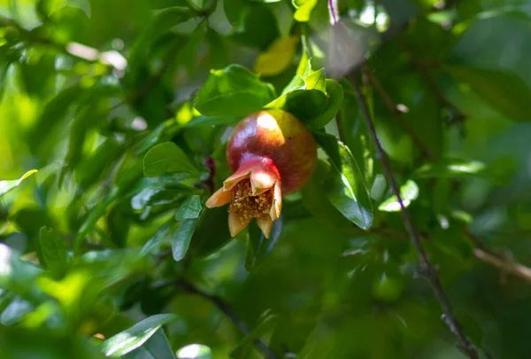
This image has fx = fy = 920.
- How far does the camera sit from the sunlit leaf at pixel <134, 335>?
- It's roughly 39.4 cm from the lens.
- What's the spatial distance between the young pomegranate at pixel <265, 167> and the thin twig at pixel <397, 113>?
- The distance is about 14.7 cm.
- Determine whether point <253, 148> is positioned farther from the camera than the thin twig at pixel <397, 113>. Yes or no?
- no
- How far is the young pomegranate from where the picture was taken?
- Its depth is about 41.3 cm.
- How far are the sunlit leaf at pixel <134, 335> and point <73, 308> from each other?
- The distance is about 2.9 cm.
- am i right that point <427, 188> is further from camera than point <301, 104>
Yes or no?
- yes
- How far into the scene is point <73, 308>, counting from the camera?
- That's 38.4 cm.
